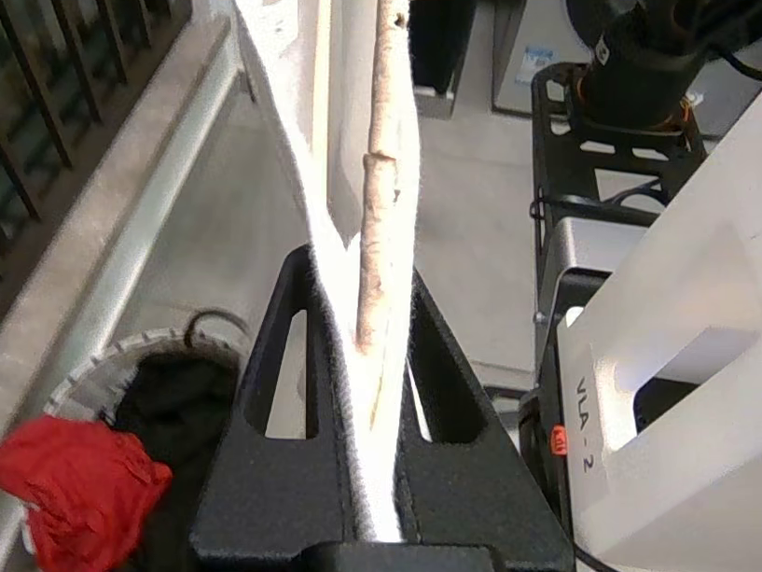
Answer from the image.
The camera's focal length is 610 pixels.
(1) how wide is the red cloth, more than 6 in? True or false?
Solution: True.
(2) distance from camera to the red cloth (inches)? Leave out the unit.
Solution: 27.6
